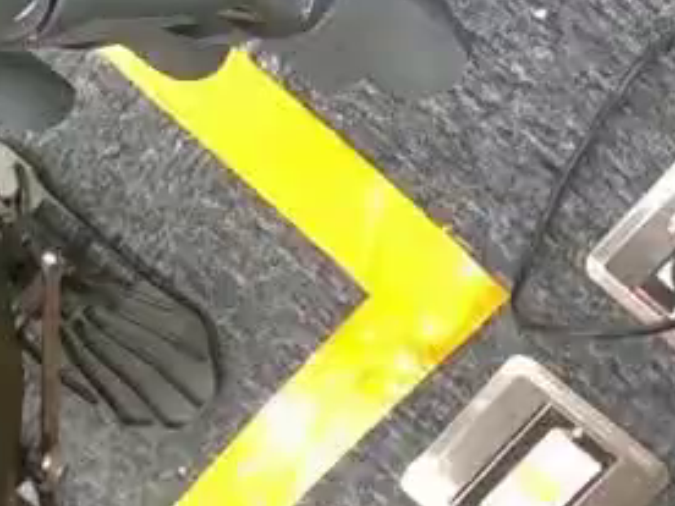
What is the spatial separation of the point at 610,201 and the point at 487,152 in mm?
68

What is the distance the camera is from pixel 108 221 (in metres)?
0.64

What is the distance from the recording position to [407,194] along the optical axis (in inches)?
23.87

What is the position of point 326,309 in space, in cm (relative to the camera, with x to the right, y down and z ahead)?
(-0.8, 3.3, 62.7)

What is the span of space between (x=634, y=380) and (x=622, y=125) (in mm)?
137

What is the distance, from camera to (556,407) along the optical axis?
0.61 m

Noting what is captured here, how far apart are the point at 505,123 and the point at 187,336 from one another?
22.1 centimetres

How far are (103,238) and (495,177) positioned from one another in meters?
0.23

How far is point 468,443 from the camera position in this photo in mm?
620

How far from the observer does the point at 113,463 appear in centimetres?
67.0

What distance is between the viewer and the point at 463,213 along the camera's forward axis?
602mm

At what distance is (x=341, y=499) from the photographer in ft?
2.11

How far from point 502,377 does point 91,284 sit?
248 millimetres

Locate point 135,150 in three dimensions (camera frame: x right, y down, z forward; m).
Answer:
(-0.122, -0.062, 0.633)

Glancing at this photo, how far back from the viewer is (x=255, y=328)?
0.64 m

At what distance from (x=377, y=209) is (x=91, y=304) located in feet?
0.60

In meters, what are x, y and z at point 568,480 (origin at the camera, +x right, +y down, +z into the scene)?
(0.127, 0.128, 0.612)

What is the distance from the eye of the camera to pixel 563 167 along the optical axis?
1.929ft
